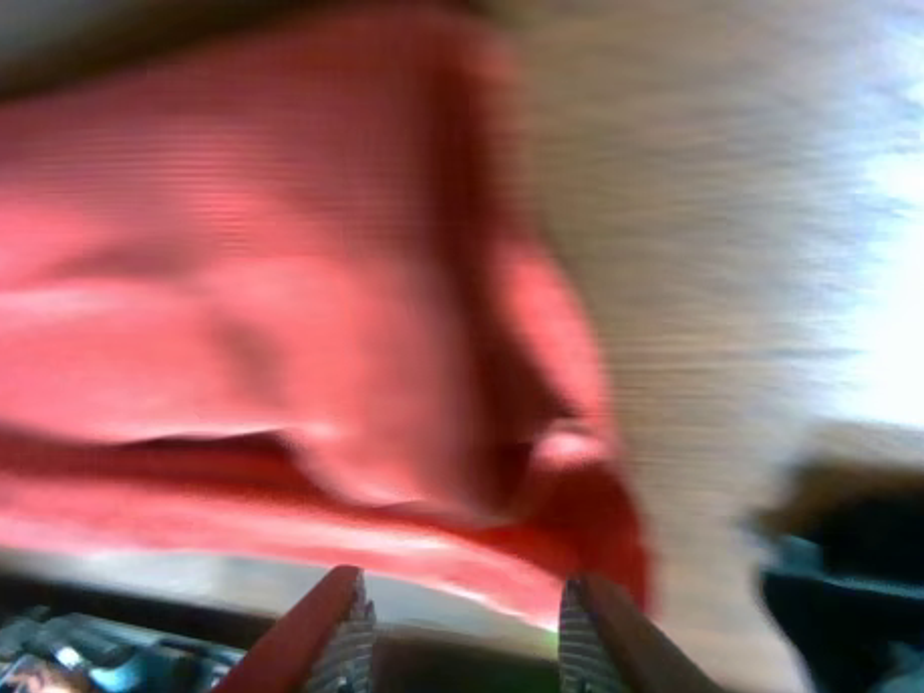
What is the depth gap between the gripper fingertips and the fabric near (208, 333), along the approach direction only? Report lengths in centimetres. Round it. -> Approx. 2 centimetres.
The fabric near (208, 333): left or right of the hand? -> Left, I think.
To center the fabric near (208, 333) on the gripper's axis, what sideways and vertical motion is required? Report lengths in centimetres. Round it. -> It's 4 centimetres left and 3 centimetres up in the gripper's frame.
